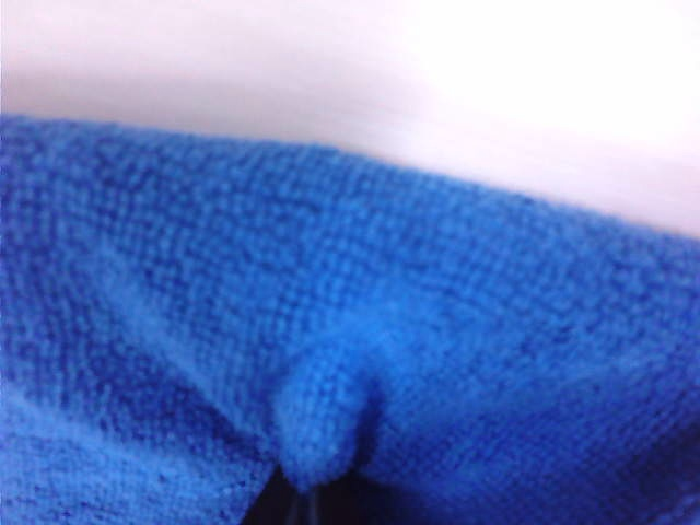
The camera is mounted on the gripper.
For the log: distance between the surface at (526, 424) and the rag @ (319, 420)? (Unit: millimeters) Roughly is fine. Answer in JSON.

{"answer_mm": 34}

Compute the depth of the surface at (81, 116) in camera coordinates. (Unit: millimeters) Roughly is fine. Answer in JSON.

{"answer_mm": 79}

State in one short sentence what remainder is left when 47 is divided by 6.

Dividing 47 by 6 leaves a remainder of 5.

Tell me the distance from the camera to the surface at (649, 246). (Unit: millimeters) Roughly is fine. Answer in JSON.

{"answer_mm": 73}

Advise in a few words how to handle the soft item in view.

Pinch a fold and lift gently

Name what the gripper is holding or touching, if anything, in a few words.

A blue textured cloth

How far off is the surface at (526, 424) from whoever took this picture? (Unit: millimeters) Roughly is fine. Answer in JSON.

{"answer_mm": 83}

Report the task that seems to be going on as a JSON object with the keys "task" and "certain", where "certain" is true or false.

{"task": "picking up or moving a blue cloth", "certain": false}

